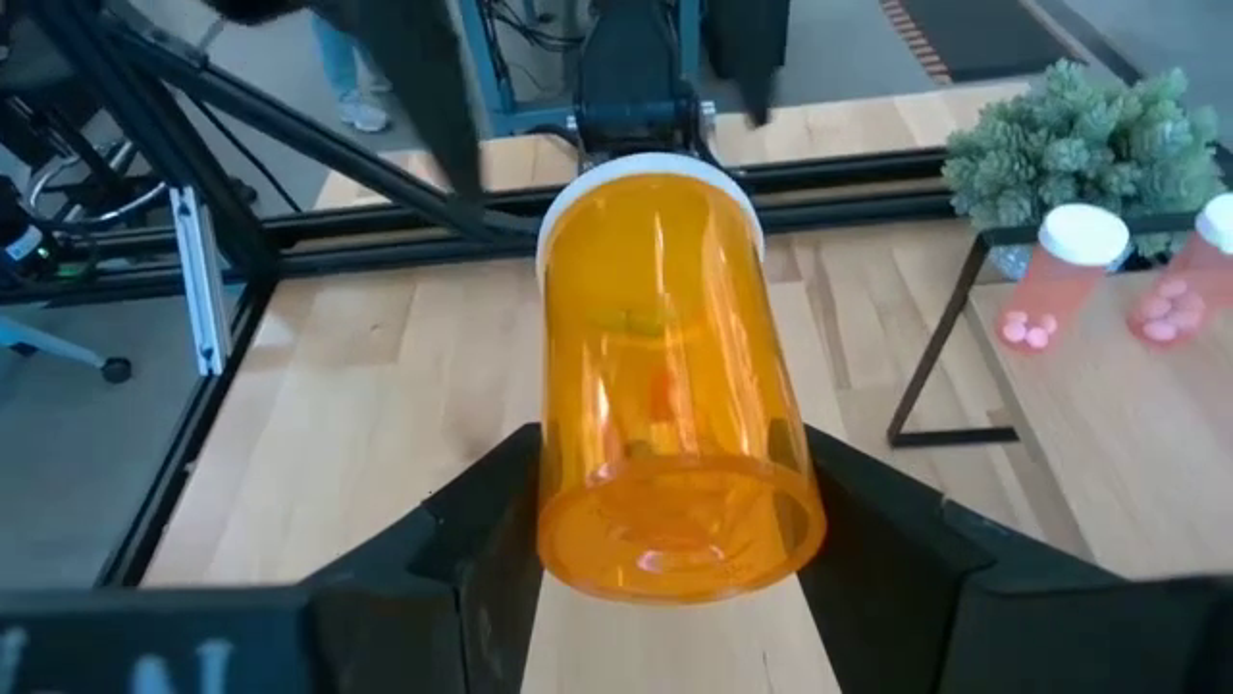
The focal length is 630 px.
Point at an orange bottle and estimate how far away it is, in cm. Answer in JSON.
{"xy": [682, 521], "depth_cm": 8.5}
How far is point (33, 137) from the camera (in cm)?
179.2
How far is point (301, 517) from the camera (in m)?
0.422
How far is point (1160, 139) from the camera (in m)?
0.363
